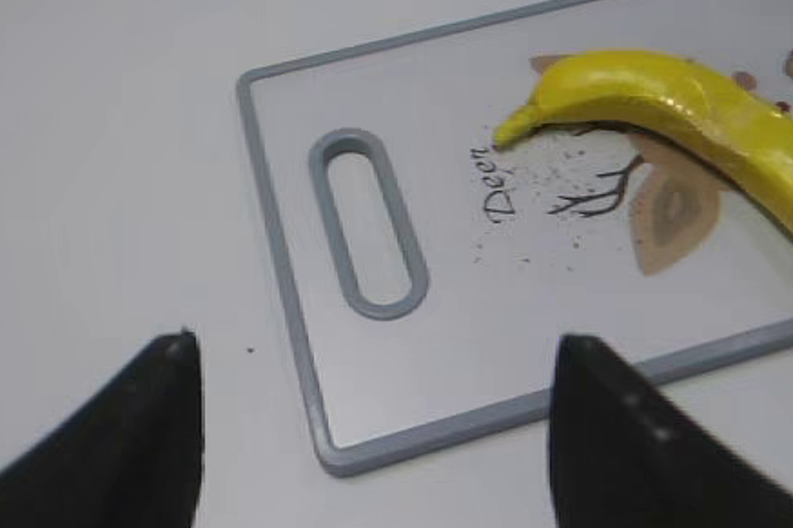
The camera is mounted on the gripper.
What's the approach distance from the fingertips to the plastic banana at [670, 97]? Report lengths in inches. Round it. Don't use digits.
Eleven inches.

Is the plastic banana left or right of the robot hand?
Right.

